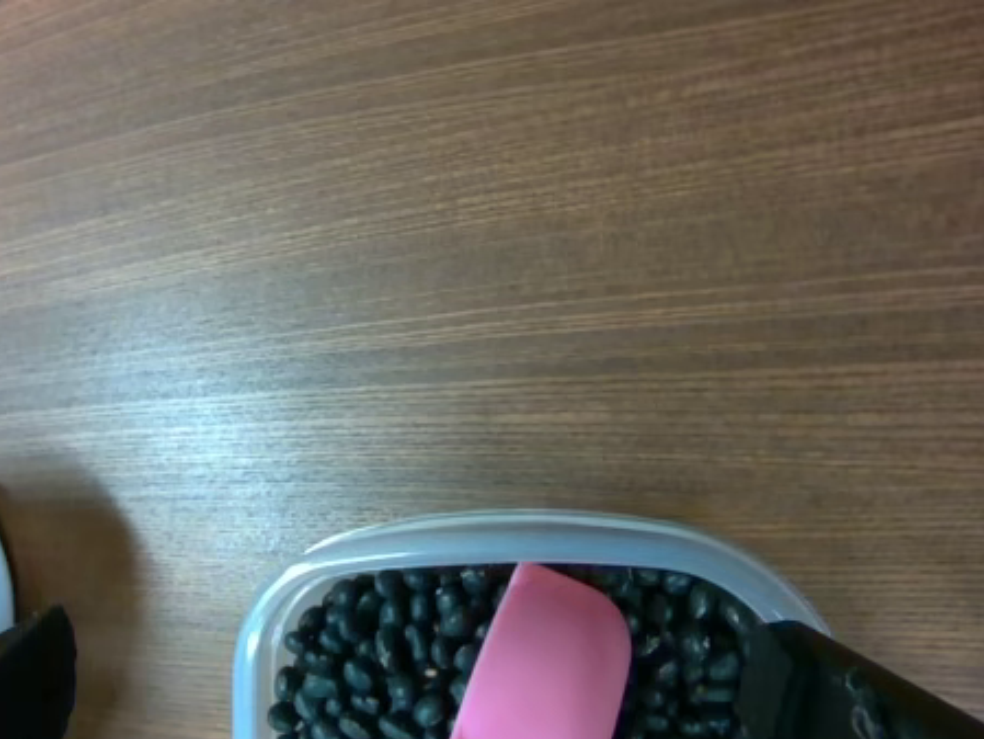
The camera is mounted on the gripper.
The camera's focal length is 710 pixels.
The forward distance from the fingertips along the tool axis to the pink scoop is 4.7 cm.
The lateral shift required before the jaws line up with the pink scoop is 2.7 cm right.
Measured at the fingertips, my distance to the bowl @ x=494, y=536 is 9.2 cm.
Seen from the hand camera, aiming at the pink scoop calls for a shift down.
